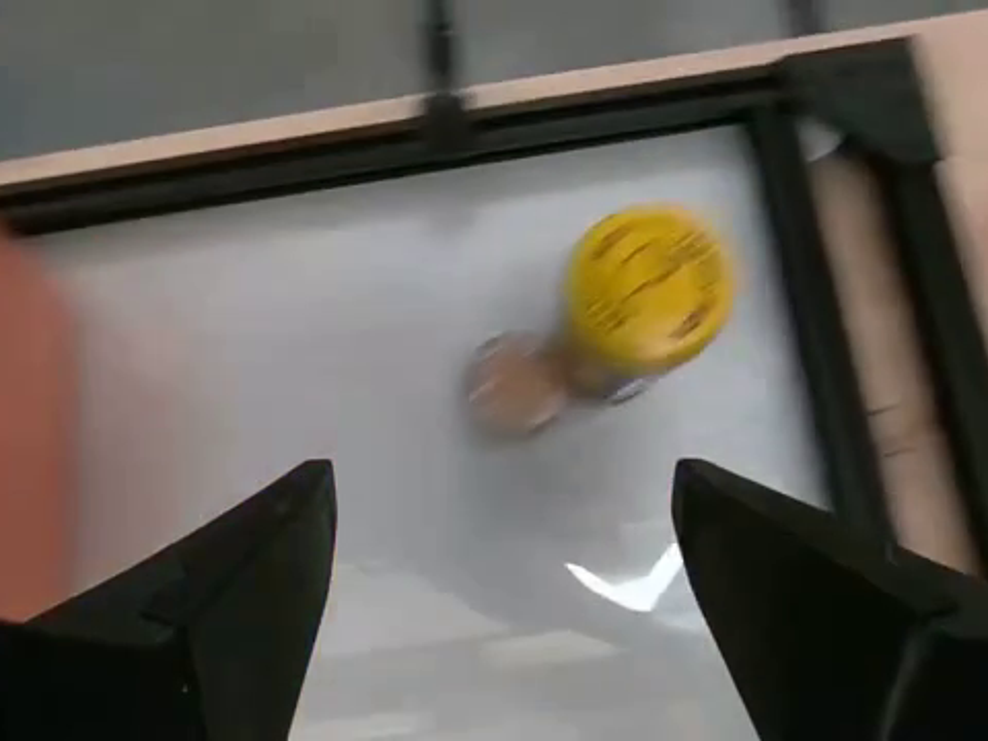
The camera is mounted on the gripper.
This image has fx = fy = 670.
**If the yellow-lidded jar at (647, 291) were pushed sideways toward the image's nearest edge, would it go right or left?**
right

**What sign is the yellow-lidded jar at (647, 291)'s horizontal offset from centre if rightward counts as positive, positive or negative?**
positive

